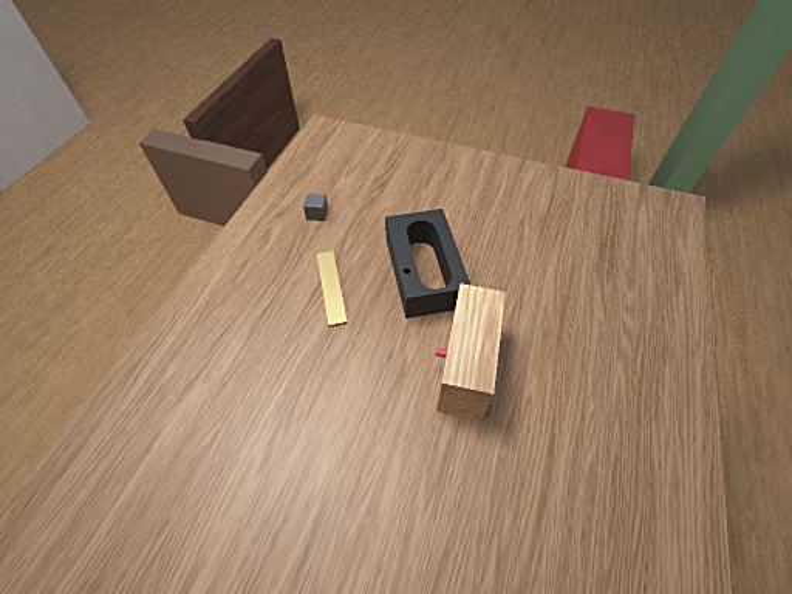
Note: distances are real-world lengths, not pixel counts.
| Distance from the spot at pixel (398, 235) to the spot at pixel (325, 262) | 12.0 cm |
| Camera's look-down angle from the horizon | 55 deg |
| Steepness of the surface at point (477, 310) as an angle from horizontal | 0 deg |
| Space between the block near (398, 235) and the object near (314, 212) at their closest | 10.9 cm |
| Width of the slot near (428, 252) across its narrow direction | 4.5 cm |
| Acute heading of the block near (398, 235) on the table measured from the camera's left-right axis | 79 deg |
